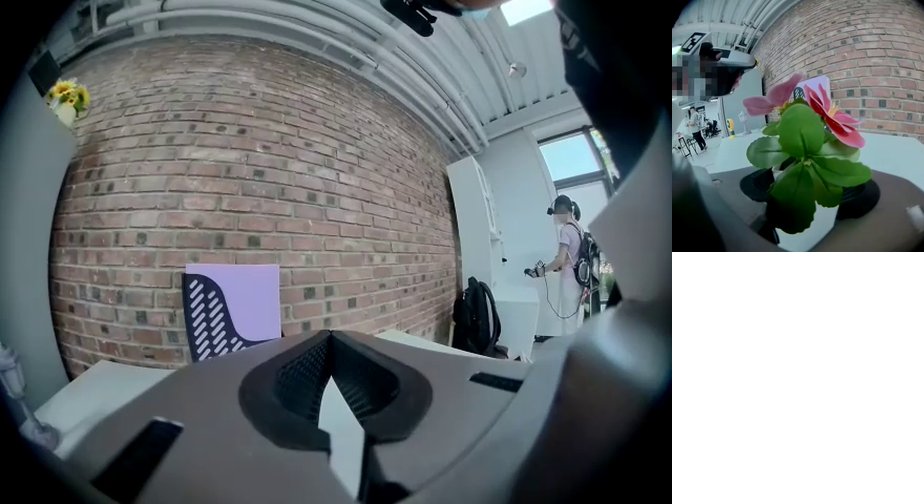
[request] Distance of the surface at (872,101) from the lens? Tell me briefly.
[reply] 10.7 inches from the camera.
[request] In terms of distance to the camera, which is greater: the surface at (789,63) or the surface at (766,64)? Answer in a sentence.
[reply] It would be the surface at (766,64).
[request] From where the camera stands, is the surface at (855,79) or the surface at (748,139) closer? Answer in a sentence.
[reply] It's the surface at (855,79).
[request] More than 23 inches between the camera and the surface at (860,125)? True or false?
[reply] false
